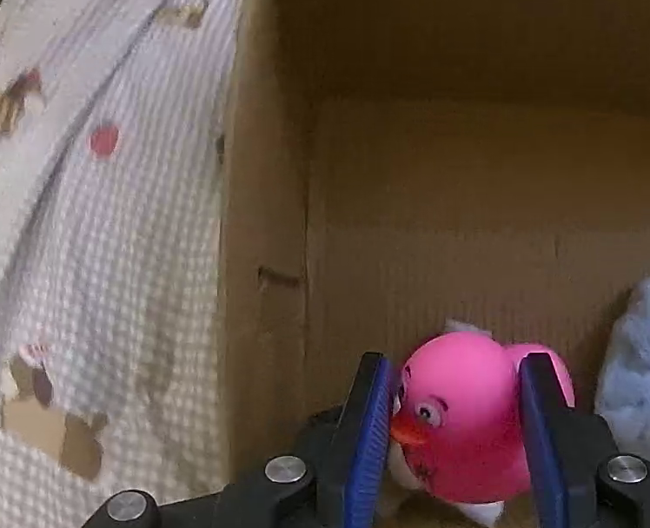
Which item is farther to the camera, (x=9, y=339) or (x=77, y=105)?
(x=77, y=105)

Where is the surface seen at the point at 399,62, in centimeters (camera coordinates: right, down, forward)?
(2.5, -7.5, 18.7)

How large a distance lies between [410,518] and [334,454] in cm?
13.1

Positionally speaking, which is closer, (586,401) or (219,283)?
(219,283)

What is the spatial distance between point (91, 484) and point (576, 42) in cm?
26.4

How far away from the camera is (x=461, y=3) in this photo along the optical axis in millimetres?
142

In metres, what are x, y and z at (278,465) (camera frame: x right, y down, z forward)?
(-0.009, 0.033, 0.084)

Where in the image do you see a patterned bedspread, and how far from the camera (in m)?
(131,122), 0.302 m

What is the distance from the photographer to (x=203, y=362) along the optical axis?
233 mm

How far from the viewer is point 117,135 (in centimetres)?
29.8

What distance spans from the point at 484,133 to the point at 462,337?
0.418 feet

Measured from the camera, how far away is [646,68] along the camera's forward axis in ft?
0.541

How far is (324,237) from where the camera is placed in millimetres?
225

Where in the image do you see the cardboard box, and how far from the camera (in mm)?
(278, 122), 164 mm

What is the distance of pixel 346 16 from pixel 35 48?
0.288 meters

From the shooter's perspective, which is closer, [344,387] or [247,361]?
[247,361]

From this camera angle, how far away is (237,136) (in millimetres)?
126

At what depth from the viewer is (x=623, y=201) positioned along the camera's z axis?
8.27 inches

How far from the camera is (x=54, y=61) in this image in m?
0.323

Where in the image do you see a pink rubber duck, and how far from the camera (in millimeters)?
(471, 428), 108 millimeters
